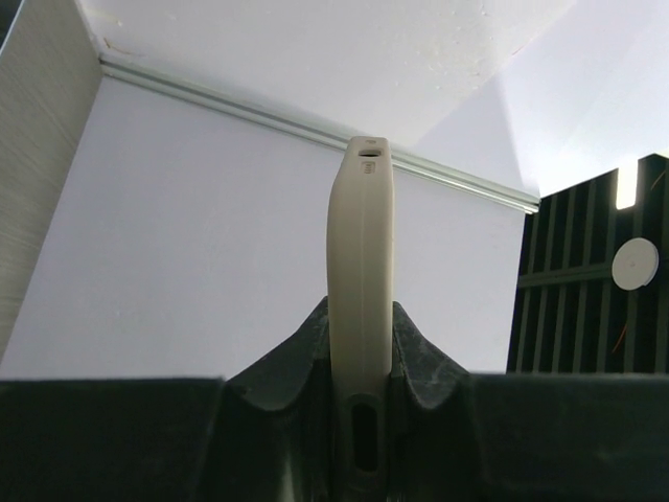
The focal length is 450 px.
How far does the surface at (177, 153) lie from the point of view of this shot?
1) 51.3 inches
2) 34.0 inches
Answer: 2)
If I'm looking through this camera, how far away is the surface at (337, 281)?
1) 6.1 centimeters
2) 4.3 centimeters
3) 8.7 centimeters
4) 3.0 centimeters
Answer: 3)
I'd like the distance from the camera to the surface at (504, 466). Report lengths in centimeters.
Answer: 3.0 centimeters
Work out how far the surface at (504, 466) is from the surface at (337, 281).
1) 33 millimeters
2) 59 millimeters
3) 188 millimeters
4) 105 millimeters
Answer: 2)
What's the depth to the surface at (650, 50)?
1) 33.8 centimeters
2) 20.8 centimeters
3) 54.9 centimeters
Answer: 3)
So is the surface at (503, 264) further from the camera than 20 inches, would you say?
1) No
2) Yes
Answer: 2)
